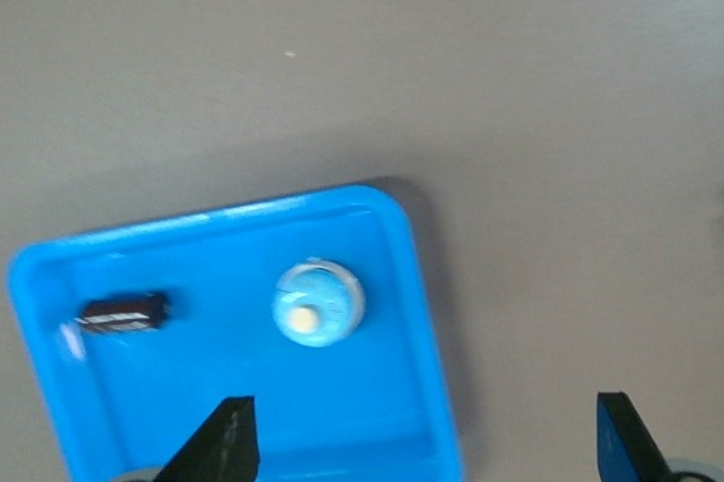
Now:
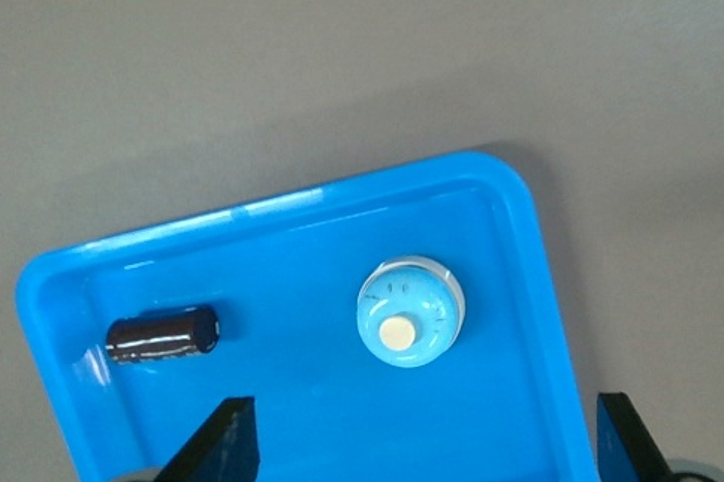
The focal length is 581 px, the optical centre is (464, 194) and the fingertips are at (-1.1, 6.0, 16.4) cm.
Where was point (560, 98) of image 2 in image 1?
[436, 146]
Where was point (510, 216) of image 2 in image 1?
[391, 235]
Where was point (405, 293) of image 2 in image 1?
[311, 290]
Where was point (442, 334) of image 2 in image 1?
[340, 323]
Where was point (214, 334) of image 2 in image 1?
[164, 314]
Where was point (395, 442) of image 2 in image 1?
[304, 406]
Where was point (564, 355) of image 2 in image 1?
[430, 342]
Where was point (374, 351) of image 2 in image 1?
[285, 333]
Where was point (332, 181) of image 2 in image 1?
[262, 200]
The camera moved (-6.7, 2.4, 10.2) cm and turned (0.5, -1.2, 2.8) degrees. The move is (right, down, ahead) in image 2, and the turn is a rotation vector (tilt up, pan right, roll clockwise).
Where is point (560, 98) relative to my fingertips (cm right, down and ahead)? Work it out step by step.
Match in image 1: (436, 146)
Lens distortion: small
With the camera's turn undone = (436, 146) rotated by (-0.5, 1.2, -2.8) degrees = (446, 152)
Shift in x = 446 - 560 = -114 px
Pixels from centre = 446 - 464 = -18 px
Depth = (focal length × move right - pixels from centre × move ahead) / shift = (581 × (-6.7) - (-18) × 10.2) / (-114) = (-3892.7 - (-183.6)) / (-114) = -3709.1 / (-114) = 32.5 cm
Right of the camera = (x - centre x) × depth / focal length = (560 - 464) × 32.5 / 581 = 5.4 cm
Down from the camera = (y - centre y) × depth / focal length = (98 - 194) × 32.5 / 581 = -5.4 cm
Offset = (right, down, depth) - fingertips = (5.4, -5.4, 32.5) - (-1.1, 6.0, 16.4) = (6.5, -11.4, 16.1) cm
Between the fingers? no
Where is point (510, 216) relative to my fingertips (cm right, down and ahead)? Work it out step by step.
Match in image 1: (391, 235)
Lens distortion: small
With the camera's turn undone = (391, 235) rotated by (-0.5, 1.2, -2.8) degrees = (405, 243)
Shift in x = 405 - 510 = -105 px
Pixels from centre = 405 - 464 = -59 px
Depth = (focal length × move right - pixels from centre × move ahead) / shift = (581 × (-6.7) - (-59) × 10.2) / (-105) = (-3892.7 - (-601.8)) / (-105) = -3290.9 / (-105) = 31.3 cm
Right of the camera = (x - centre x) × depth / focal length = (510 - 464) × 31.3 / 581 = 2.5 cm
Down from the camera = (y - centre y) × depth / focal length = (216 - 194) × 31.3 / 581 = 1.2 cm
Offset = (right, down, depth) - fingertips = (2.5, 1.2, 31.3) - (-1.1, 6.0, 16.4) = (3.6, -4.8, 14.9) cm
Between the fingers? no
